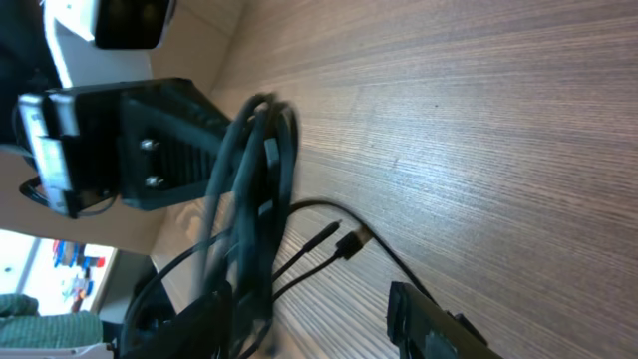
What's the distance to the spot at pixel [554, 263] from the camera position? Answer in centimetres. Roughly 22.9 centimetres from the viewpoint.
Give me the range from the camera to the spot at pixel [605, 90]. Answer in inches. Somewhere near 9.3 inches.
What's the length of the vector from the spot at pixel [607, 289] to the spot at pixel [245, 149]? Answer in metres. Best guess: 0.242 metres.
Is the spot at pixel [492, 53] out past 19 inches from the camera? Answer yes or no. No
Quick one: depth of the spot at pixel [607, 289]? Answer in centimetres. Roughly 20.5 centimetres.
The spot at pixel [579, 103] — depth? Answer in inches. Approximately 9.6 inches.
